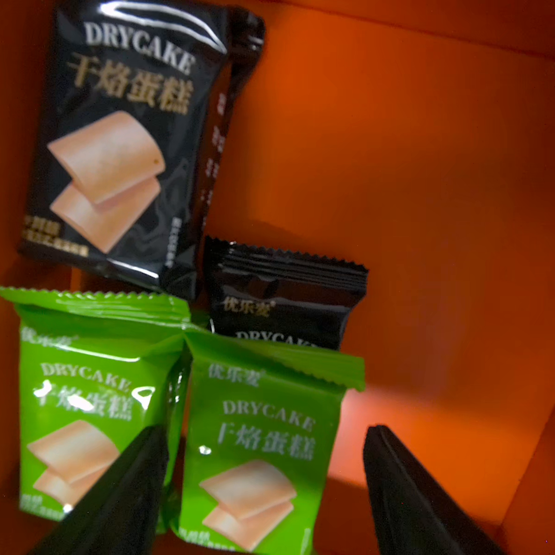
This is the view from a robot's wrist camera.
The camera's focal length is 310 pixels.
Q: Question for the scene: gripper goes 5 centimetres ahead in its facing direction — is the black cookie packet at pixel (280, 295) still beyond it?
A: No
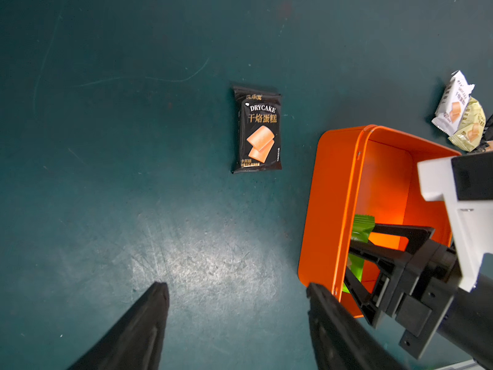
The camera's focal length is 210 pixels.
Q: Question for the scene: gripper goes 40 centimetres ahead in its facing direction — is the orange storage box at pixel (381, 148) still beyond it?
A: No
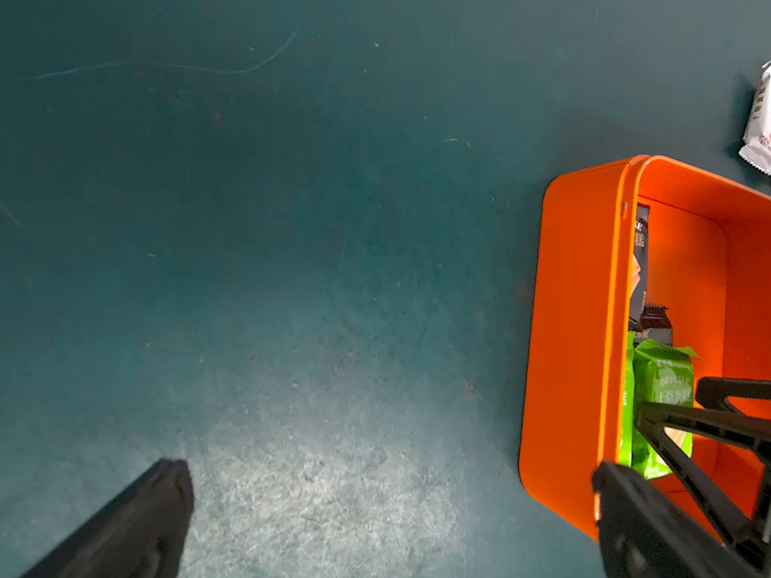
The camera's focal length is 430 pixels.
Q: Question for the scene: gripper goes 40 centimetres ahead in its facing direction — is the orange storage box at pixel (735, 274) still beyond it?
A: No
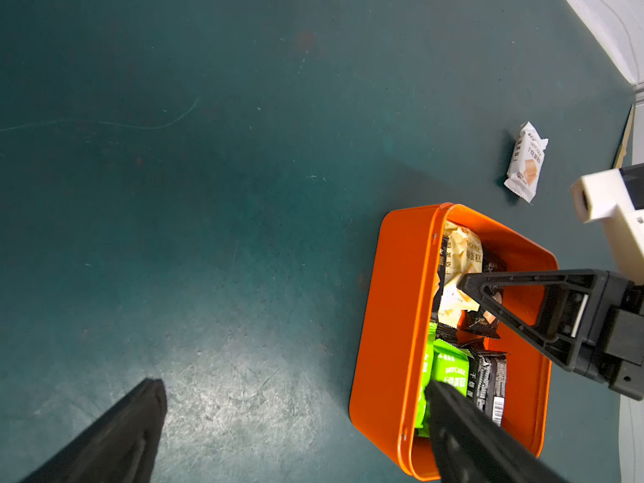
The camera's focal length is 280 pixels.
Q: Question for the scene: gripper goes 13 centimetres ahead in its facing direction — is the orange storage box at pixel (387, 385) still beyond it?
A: No
